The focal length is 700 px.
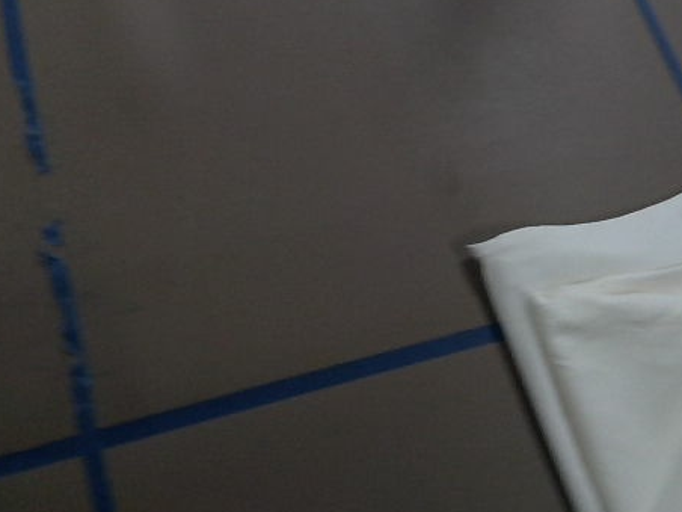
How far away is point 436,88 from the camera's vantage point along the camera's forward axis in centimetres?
43.3

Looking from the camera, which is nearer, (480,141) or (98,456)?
(98,456)

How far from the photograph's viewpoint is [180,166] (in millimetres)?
426

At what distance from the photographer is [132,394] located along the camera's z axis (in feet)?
1.282

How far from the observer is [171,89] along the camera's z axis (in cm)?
44.0

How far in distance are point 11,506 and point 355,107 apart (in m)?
0.288

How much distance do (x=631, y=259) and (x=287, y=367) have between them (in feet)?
0.671

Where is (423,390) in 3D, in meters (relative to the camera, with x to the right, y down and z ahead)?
(0.045, 0.073, 0.384)

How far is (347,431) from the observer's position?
38.0 cm

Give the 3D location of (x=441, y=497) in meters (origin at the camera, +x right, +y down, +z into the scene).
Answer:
(0.053, 0.126, 0.369)

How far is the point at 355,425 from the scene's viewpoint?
1.249ft

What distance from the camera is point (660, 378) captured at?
0.378 meters

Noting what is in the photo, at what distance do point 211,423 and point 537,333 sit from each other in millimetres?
182

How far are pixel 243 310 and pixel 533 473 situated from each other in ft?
0.590

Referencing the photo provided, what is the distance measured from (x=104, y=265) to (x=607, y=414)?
29.1 centimetres

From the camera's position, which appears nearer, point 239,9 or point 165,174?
point 165,174

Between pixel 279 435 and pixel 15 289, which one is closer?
pixel 279 435

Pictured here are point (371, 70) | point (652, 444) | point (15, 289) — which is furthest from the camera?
point (371, 70)

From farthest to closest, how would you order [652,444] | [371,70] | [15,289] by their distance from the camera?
[371,70], [15,289], [652,444]

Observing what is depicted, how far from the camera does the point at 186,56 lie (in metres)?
0.446

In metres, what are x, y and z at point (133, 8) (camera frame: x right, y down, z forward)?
(-0.134, -0.160, 0.457)

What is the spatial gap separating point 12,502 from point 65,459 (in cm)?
3.3

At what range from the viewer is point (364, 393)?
0.385 meters
